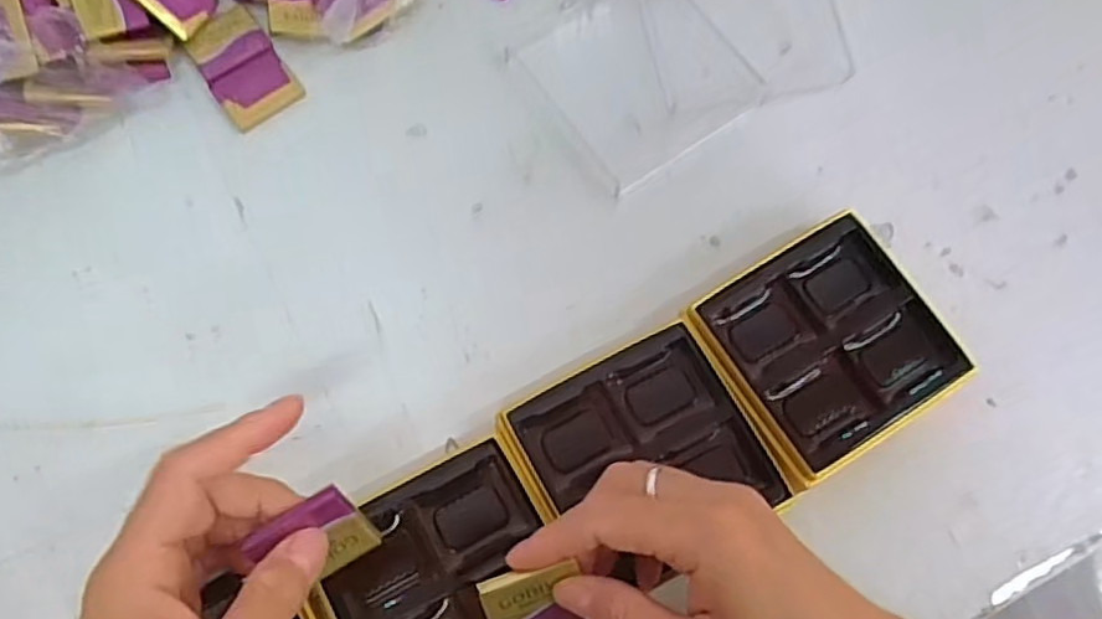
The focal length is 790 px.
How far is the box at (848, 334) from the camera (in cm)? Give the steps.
Endpoints: (772, 255), (889, 433)
True span: about 10.0 cm
Span in the image = sqrt((889 - 772)^2 + (433 - 255)^2) = 213 px
Distance from the camera = focal length * true span / span in the image = 790 * 10.0 / 213 = 37.1 cm
